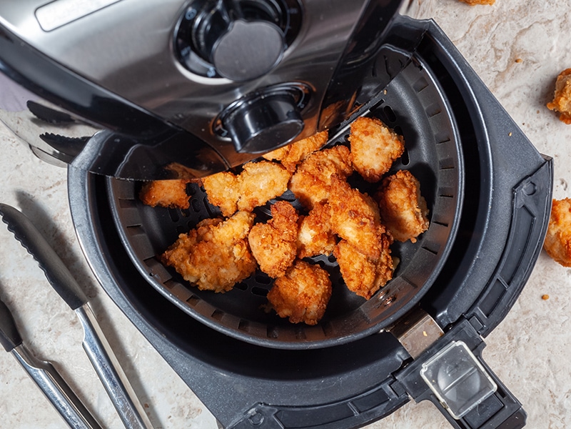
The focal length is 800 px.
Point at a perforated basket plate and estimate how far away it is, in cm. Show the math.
Position in the image: (345, 308)
Edges: (168, 297), (462, 174)
Size in the image = √((462 − 168)² + (297 − 174)²) = 319 px
Physical size ≈ 19.4 cm
Distance from the camera = focal length × physical size ÷ size in the image = 800 × 19.4 ÷ 319 = 48.7 cm
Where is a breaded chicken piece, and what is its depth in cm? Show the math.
Position in the image: (214, 253)
Edges: (166, 264), (247, 241)
Size in the image = √((247 − 166)² + (264 − 241)²) = 84 px
Physical size ≈ 5.1 cm
Distance from the camera = focal length × physical size ÷ size in the image = 800 × 5.1 ÷ 84 = 48.6 cm
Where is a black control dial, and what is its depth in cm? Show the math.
Position in the image: (265, 118)
Edges: (221, 136), (308, 99)
Size in the image = √((308 − 221)² + (136 − 99)²) = 95 px
Physical size ≈ 4.3 cm
Distance from the camera = focal length × physical size ÷ size in the image = 800 × 4.3 ÷ 95 = 36.2 cm
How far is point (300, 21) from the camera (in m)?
0.35
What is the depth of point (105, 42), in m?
0.34
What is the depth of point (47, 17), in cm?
33.4
